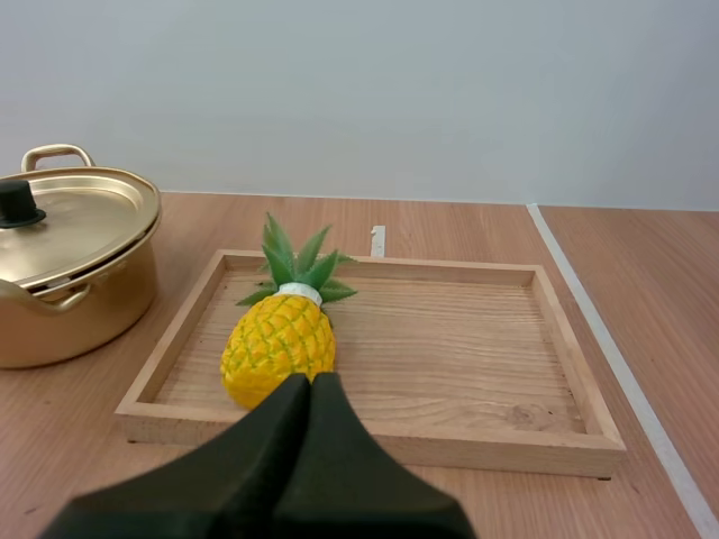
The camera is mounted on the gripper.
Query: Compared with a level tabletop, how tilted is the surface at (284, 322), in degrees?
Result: ~11 deg
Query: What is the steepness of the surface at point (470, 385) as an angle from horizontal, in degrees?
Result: ~1 deg
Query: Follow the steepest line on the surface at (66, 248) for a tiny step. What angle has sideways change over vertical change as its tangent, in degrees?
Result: ~81 deg
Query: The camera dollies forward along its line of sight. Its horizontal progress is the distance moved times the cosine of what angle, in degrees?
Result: ~36 deg
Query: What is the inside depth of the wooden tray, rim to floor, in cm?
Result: ~1.6 cm
